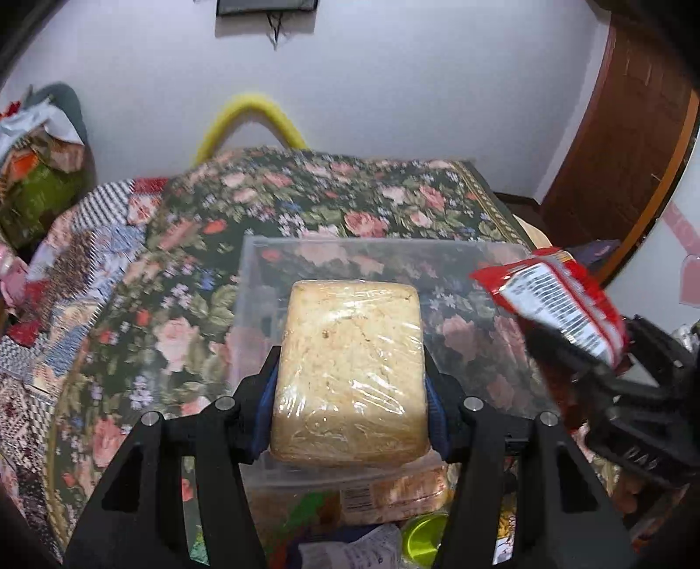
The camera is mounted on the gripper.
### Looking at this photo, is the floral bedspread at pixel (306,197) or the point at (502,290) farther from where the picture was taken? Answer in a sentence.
My answer is the floral bedspread at pixel (306,197).

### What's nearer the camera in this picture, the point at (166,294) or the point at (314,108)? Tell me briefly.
Going with the point at (166,294).

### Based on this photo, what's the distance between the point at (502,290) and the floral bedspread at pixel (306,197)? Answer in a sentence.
They're about 0.29 m apart.

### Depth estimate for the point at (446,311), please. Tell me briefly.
Somewhere near 0.26 m.

